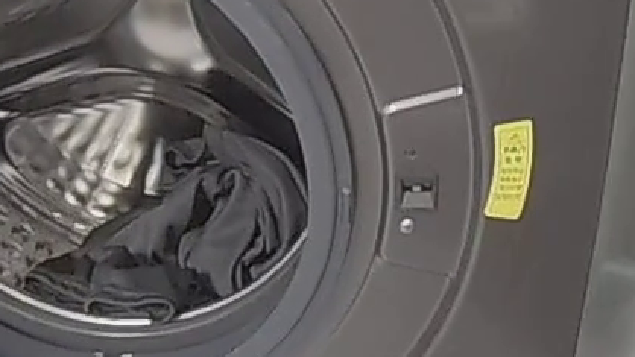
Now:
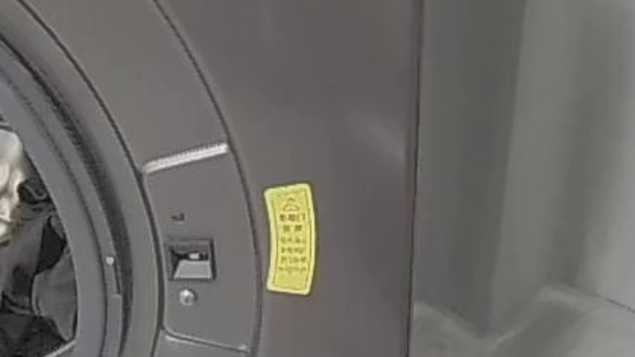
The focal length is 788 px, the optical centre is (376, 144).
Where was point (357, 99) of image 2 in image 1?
[577, 49]
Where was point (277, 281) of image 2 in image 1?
[493, 208]
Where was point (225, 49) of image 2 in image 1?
[475, 5]
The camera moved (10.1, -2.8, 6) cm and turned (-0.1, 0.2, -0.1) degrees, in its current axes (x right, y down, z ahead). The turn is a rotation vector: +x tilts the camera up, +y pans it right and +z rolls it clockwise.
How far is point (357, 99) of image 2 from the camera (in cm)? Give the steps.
In image 1: (577, 49)
Lens distortion: small
With the camera's turn undone = (577, 49) rotated by (0.1, -0.2, 0.1) degrees = (574, 48)
Parallax in x = 574 - 357 = 217 px
Pixels from centre = 574 - 376 = 198 px
Depth = (focal length * move right - pixels from centre * move ahead) / parallax = (788 * 10.1 - 198 * 6) / 217 = (7958.8 - 1188) / 217 = 6770.8 / 217 = 31.2 cm
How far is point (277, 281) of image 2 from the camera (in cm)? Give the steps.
In image 1: (493, 208)
Lens distortion: small
With the camera's turn undone = (493, 208) rotated by (0.1, -0.2, 0.1) degrees = (490, 207)
Parallax in x = 490 - 277 = 213 px
Pixels from centre = 490 - 376 = 114 px
Depth = (focal length * move right - pixels from centre * move ahead) / parallax = (788 * 10.1 - 114 * 6) / 213 = (7958.8 - 684) / 213 = 7274.8 / 213 = 34.2 cm
